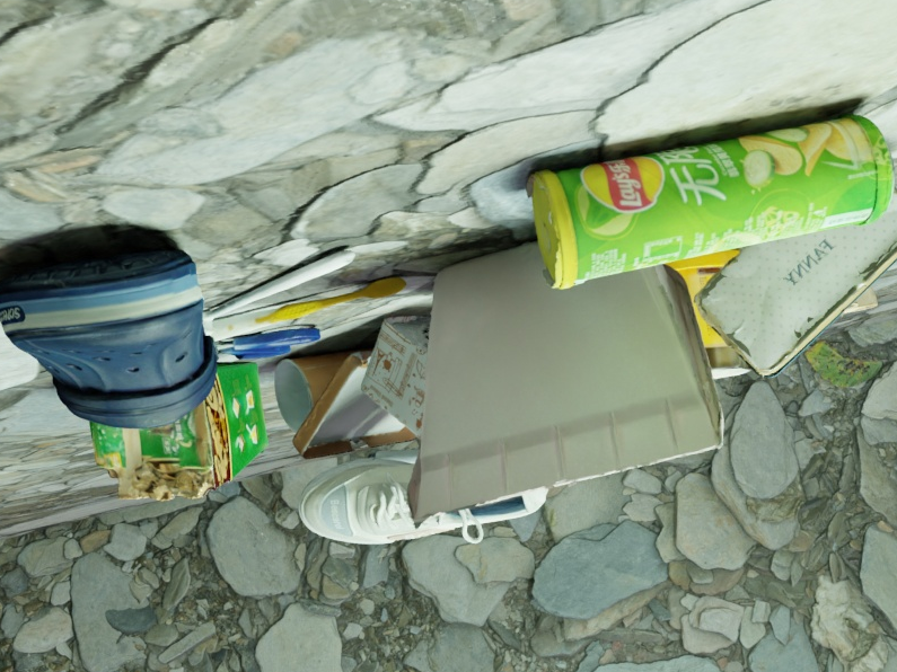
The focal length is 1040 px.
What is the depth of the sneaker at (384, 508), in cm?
98.2
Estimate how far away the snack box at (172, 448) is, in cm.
88.6
